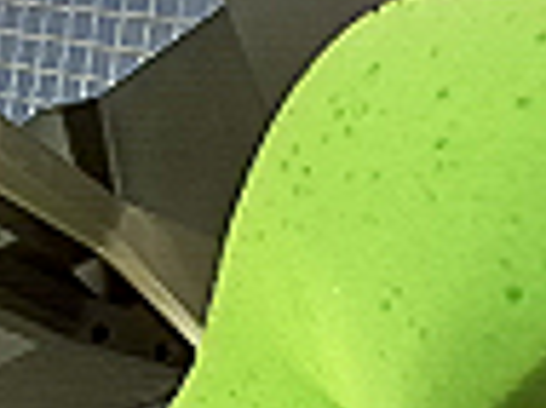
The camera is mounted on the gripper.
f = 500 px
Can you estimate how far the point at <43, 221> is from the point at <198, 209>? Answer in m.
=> My estimate is 0.201 meters.
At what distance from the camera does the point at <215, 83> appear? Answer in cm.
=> 46.0 centimeters from the camera.
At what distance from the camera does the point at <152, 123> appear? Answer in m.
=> Approximately 0.495 meters.
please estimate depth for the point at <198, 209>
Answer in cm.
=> Its depth is about 43.9 centimeters.
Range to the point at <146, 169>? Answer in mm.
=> Depth: 484 millimeters.
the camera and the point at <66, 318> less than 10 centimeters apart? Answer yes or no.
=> No.
